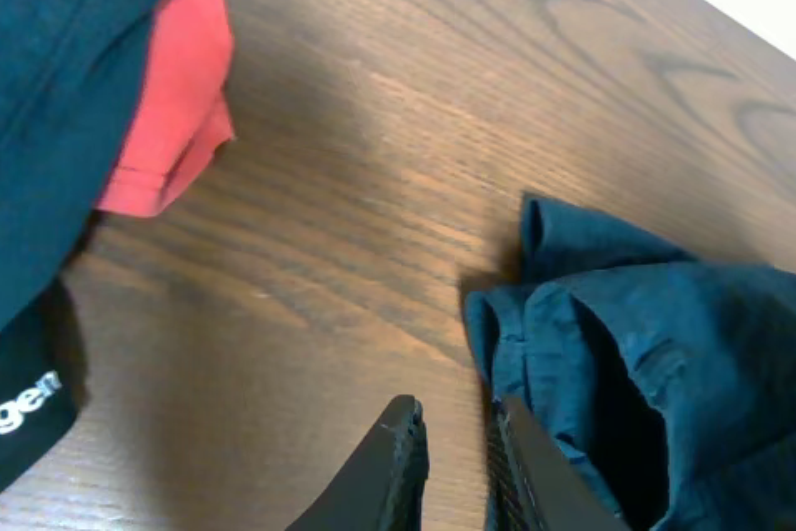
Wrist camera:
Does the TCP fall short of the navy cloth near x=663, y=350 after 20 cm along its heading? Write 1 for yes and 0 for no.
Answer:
0
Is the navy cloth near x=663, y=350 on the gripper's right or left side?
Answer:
Right.
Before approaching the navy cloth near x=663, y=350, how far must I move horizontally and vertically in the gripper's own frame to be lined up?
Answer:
Right 9.7 cm; down 9.0 cm.
